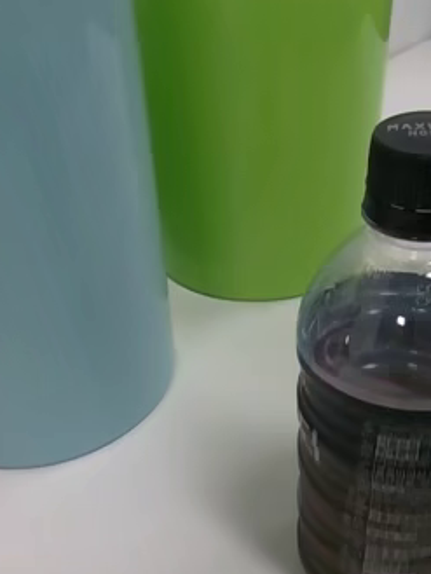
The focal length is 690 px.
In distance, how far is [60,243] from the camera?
280 mm

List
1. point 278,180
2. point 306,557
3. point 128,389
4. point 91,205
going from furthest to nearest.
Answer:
1. point 278,180
2. point 128,389
3. point 91,205
4. point 306,557

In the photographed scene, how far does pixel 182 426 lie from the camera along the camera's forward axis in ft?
1.159

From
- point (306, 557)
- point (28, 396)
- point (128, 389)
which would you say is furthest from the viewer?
point (128, 389)

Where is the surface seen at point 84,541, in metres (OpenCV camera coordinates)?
(-0.059, 0.114, 0.296)

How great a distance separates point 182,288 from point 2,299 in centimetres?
19.5

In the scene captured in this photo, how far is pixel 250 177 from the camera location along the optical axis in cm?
39.4

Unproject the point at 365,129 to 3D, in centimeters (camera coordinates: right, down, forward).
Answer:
(8.6, -8.8, 40.6)

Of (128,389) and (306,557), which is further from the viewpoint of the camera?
(128,389)

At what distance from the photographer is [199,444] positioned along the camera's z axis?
34.1 cm

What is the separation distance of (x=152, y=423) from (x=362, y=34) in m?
0.229

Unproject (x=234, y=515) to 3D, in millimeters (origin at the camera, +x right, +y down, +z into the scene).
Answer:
(9, 104, 301)

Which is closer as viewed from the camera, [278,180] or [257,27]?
[257,27]

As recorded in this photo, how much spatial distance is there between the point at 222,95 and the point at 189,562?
0.233 m

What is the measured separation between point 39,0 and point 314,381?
153 millimetres

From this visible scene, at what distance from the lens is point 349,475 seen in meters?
0.208

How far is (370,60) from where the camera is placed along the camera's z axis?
1.269 ft

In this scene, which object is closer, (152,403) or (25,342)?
(25,342)

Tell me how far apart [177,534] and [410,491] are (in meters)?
0.129

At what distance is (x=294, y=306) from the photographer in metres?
0.436

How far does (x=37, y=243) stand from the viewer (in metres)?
0.275

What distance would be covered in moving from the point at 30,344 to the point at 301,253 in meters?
0.188

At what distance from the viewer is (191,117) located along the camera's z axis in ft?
1.252
